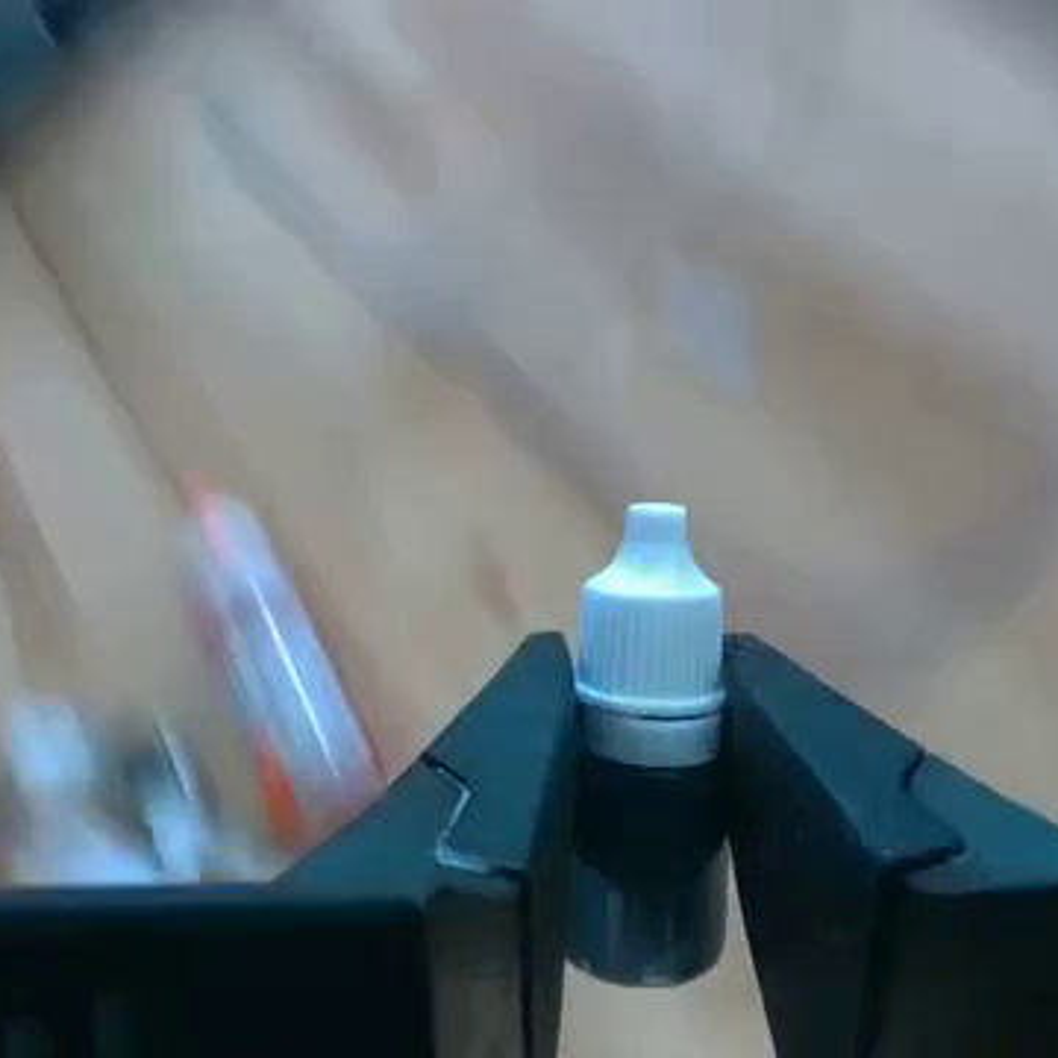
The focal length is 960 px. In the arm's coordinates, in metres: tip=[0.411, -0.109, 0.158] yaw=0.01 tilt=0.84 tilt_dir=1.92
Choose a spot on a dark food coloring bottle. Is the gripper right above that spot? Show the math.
Dark food coloring bottle: at (650, 771)
Spot straight below the gripper: (666, 690)
Error right in the picture ≈ 0.002 m
Error up in the picture ≈ -0.012 m
Picture right, in the arm's axes = (cos(yaw), sin(yaw)) = (cos(0.01), sin(0.01)) = (1.000, 0.010)
Picture up, in the arm's axes = (-sin(yaw), cos(yaw)) = (-0.010, 1.000)
Move = error right × picture right + error up × picture up = 0.002 × (1.000, 0.010) + (-0.012) × (-0.010, 1.000) = (0.002, -0.012) m
New position = tip + move = (0.411, -0.109) + (0.002, -0.012) = (0.413, -0.121) m
Distance to move = √(0.002² + (-0.012)²) = 0.012 m
Lined up (within 0.02 m)? 0.012 < 0.02, so yes
